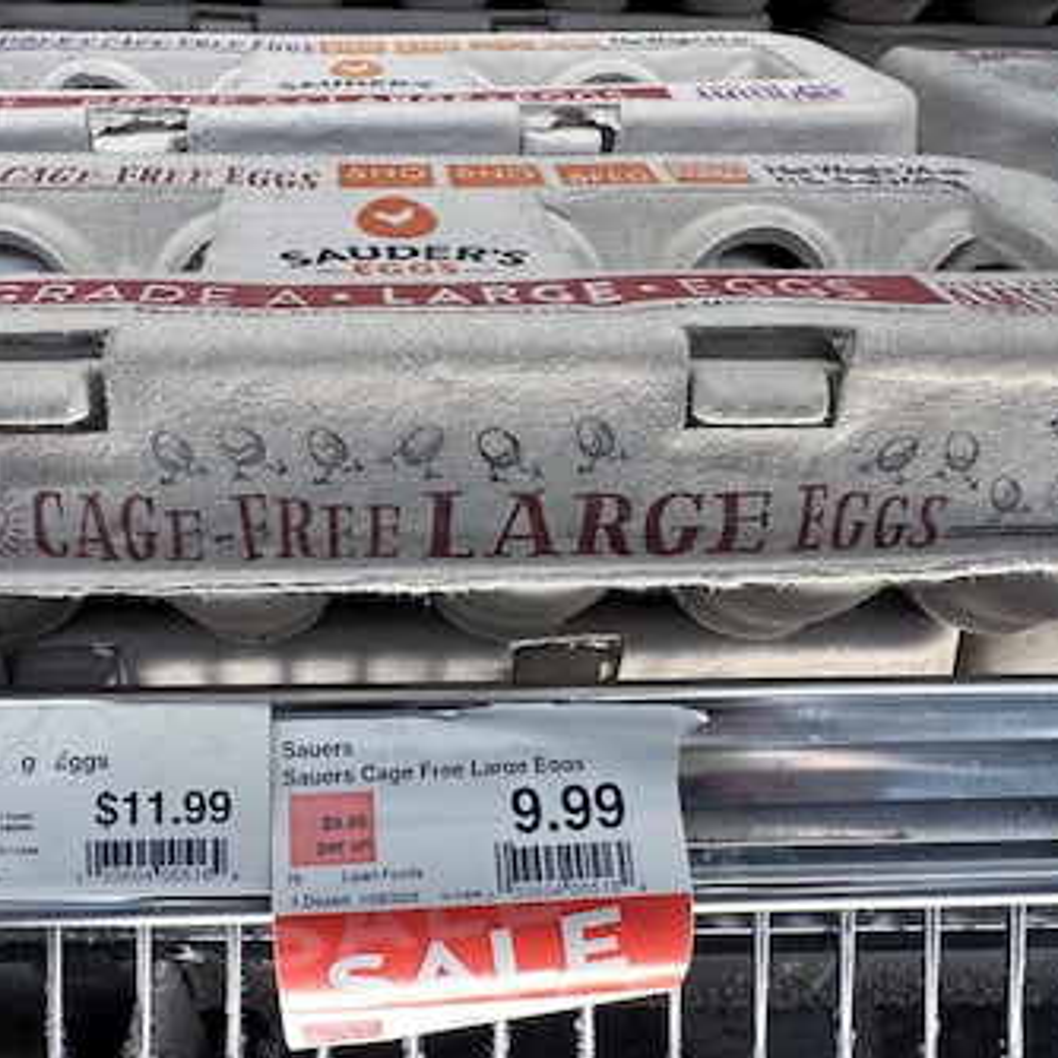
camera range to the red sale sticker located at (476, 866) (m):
0.27
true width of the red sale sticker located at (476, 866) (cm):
6
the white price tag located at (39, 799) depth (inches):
11
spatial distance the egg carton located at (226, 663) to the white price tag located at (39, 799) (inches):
2
